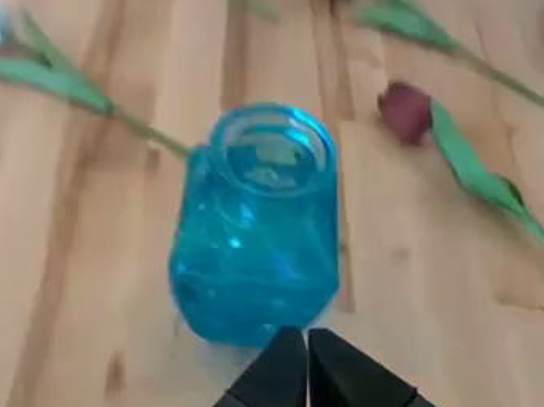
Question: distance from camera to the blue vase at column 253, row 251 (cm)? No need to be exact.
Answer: 19 cm

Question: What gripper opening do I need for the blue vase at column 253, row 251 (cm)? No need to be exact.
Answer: 6 cm

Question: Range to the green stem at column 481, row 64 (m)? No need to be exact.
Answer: 0.43 m

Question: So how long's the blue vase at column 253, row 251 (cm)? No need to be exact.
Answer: 10 cm

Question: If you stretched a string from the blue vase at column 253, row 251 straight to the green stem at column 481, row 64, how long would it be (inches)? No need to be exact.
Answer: 14 in

